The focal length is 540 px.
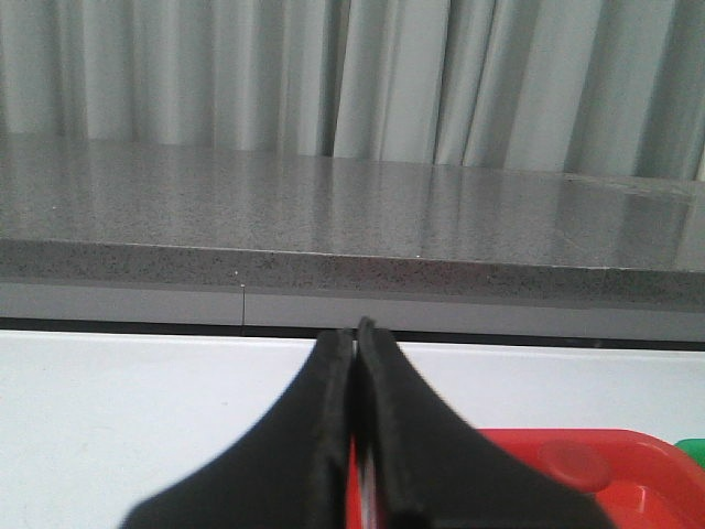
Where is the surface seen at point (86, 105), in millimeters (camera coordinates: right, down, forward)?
(-514, -259, 1049)

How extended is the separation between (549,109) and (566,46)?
0.120 m

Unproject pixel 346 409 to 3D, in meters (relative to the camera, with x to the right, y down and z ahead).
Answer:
(-0.001, 0.028, 0.090)

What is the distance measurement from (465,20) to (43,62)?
31.78 inches

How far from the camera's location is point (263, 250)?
54.3cm

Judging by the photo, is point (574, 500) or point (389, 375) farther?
point (389, 375)

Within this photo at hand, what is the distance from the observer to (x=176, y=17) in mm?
1027

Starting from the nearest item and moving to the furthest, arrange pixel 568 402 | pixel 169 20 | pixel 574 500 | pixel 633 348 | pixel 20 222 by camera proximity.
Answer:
1. pixel 574 500
2. pixel 568 402
3. pixel 20 222
4. pixel 633 348
5. pixel 169 20

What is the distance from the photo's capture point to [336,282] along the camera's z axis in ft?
1.834

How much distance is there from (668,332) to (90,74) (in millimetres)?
1032

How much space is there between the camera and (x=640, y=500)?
385 mm

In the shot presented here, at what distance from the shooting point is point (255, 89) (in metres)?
1.062

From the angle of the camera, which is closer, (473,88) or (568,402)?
(568,402)

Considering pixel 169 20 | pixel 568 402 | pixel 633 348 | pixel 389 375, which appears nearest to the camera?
pixel 389 375

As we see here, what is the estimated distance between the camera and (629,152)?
3.723 ft

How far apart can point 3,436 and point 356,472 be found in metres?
0.405

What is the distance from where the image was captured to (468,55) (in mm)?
1048

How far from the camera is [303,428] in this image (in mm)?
77

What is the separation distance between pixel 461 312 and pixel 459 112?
606 millimetres

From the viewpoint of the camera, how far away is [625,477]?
40.1 centimetres

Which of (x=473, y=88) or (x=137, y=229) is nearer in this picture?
(x=137, y=229)

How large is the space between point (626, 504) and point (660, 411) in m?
0.145

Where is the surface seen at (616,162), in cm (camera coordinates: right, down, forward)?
(55.2, -16.3, 114.3)
